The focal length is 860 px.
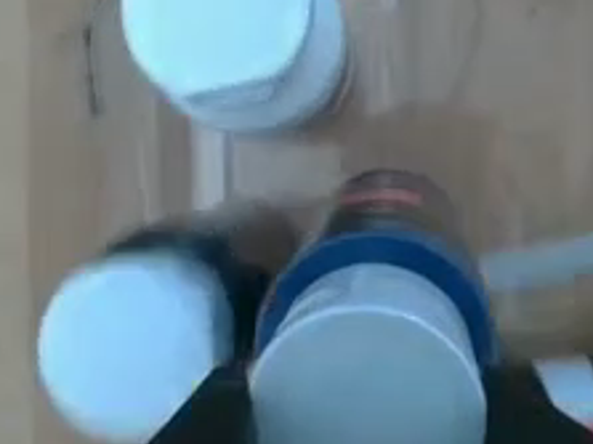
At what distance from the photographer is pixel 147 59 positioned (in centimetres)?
13.1

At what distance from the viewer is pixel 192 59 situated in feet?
0.426

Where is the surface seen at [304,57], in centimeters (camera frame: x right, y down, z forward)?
(0.1, -2.5, 13.4)

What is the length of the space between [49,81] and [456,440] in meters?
0.170

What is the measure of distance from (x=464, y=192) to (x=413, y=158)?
0.050 ft

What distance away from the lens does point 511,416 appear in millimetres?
89

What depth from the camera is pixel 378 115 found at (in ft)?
0.715

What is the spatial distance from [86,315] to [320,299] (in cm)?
4.9

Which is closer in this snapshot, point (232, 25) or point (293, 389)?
point (293, 389)

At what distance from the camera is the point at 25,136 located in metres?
0.228

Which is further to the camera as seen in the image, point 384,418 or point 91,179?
point 91,179

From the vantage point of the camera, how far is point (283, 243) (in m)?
0.222

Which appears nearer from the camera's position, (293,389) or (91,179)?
(293,389)

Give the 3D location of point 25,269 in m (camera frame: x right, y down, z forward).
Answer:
(-0.073, 0.013, 0.231)

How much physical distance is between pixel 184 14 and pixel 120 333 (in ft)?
0.161

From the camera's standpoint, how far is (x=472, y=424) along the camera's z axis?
90mm

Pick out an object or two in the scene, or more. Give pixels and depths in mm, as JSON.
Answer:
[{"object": "blue paint bottle", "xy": [370, 362], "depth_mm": 90}]

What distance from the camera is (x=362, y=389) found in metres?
0.091
